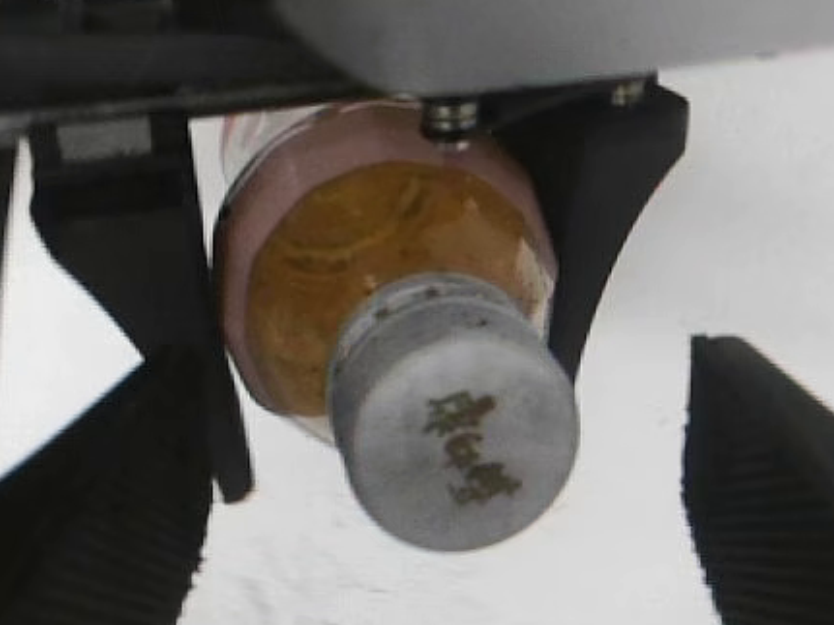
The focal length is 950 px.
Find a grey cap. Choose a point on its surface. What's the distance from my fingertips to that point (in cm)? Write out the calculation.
Where the fingertips would meet: pixel (456, 414), depth ≈ 12.1 cm
Grey cap: pixel (449, 397), depth ≈ 11.2 cm
Ahead = object depth − fingertip depth = 11.2 − 12.1 = -0.9 cm
Right of the fingertips ≈ -0.1 cm
Down from the fingertips ≈ -0.4 cm
Distance = √(ahead² + right² + down²) = √((-0.9)² + (-0.1)² + (-0.4)²) = 1.0 cm
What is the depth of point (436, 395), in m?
0.11
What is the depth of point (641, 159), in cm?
16.9
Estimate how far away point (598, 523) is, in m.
0.38
